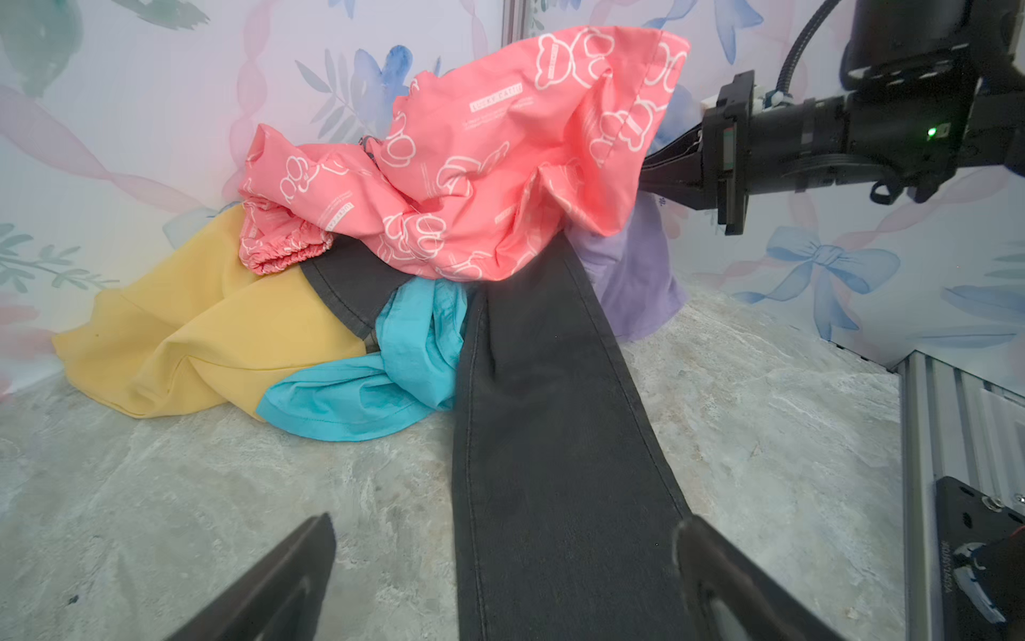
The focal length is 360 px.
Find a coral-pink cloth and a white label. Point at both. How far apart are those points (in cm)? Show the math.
Coral-pink cloth: pixel (514, 148), depth ~ 30.5 cm
White label: pixel (514, 90), depth ~ 28.1 cm
Difference across the image ~ 3.2 cm
Depth difference = 30.5 - 28.1 = 2.4 cm
Straight-line distance = sqrt(difference across the image**2 + depth difference**2) = sqrt(3.2**2 + 2.4**2) = 4.0 cm
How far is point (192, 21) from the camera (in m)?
0.345
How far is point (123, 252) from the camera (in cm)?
38.0
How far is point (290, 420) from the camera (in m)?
0.325
